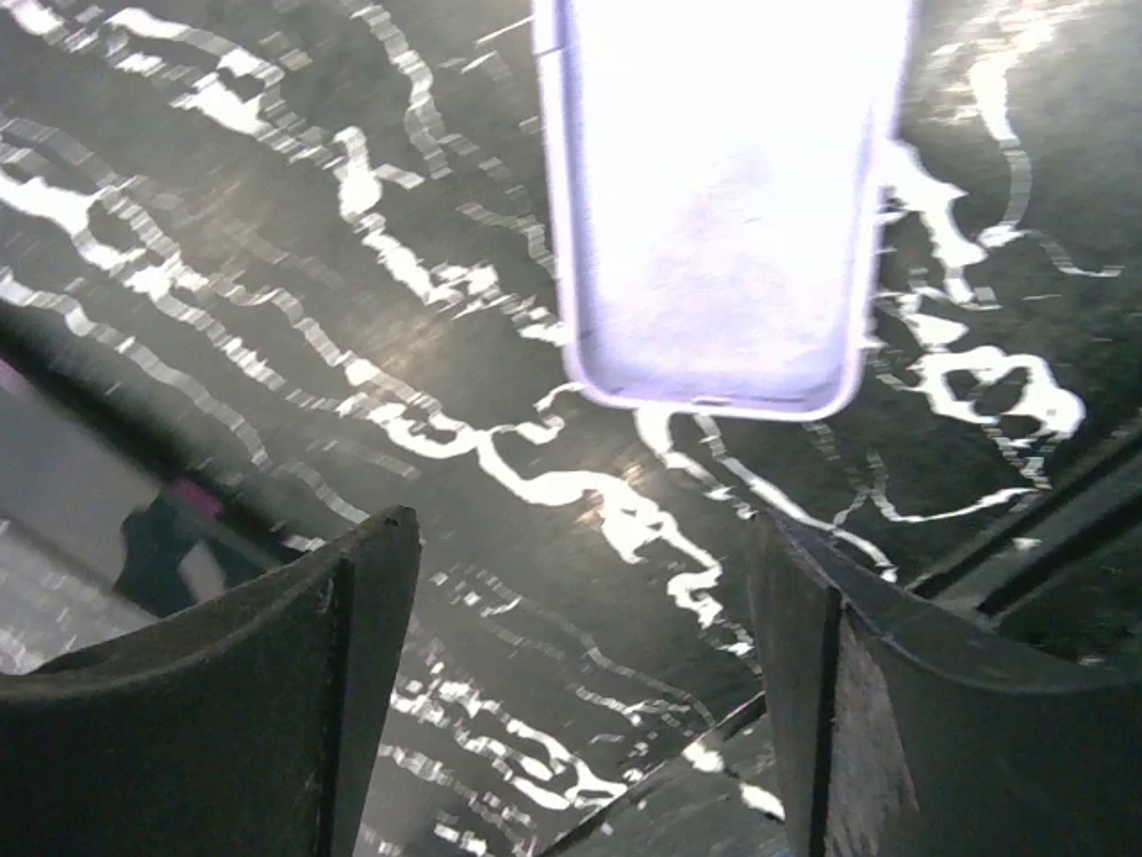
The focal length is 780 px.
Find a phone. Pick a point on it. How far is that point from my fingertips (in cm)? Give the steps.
Where the fingertips would meet: pixel (579, 528), depth: about 14.9 cm
Phone: pixel (716, 99), depth: about 17.5 cm
Ahead = object depth - fingertip depth = 17.5 - 14.9 = 2.6 cm
Right of the fingertips: about 3.0 cm
Down from the fingertips: about -9.4 cm
Distance = sqrt(ahead^2 + right^2 + down^2) = sqrt(2.6^2 + 3.0^2 + (-9.4)^2) = 10.2 cm
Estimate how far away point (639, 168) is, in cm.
18.6
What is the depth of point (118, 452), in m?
0.262
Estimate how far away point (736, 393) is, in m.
0.212
